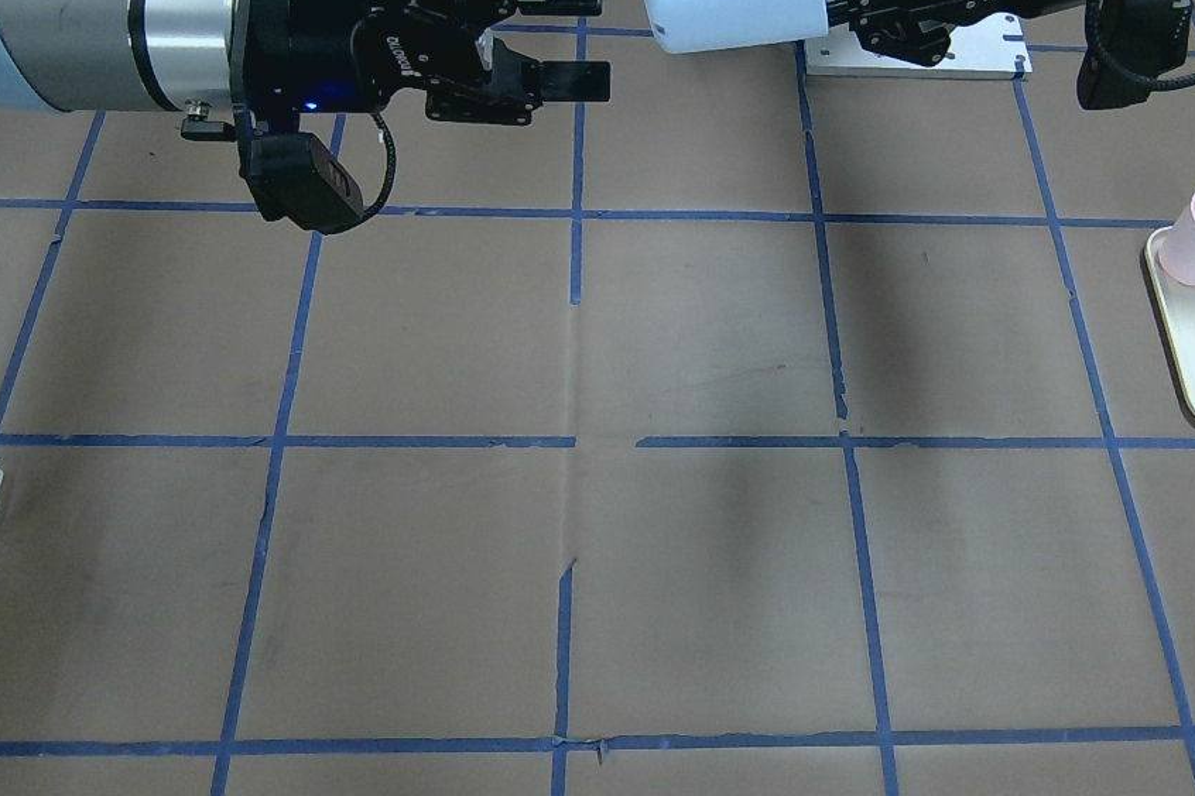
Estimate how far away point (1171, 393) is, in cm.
90.1
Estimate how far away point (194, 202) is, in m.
0.951
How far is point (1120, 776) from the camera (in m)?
0.739
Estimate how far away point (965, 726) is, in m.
0.750
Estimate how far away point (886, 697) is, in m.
0.760
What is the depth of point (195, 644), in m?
0.757
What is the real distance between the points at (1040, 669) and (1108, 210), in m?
0.468
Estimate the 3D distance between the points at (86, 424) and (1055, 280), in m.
0.890
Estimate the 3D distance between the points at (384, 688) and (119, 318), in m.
0.423
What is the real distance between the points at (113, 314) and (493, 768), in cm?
52.9
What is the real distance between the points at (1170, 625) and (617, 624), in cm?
44.7
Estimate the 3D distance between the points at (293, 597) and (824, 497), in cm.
43.8
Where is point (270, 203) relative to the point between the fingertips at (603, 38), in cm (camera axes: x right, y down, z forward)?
-15.6, 8.7, -3.3
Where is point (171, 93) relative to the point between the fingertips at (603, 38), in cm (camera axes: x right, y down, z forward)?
-21.1, 3.1, -1.6
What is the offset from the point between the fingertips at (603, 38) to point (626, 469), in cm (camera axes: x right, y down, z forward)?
0.3, 27.8, 33.9
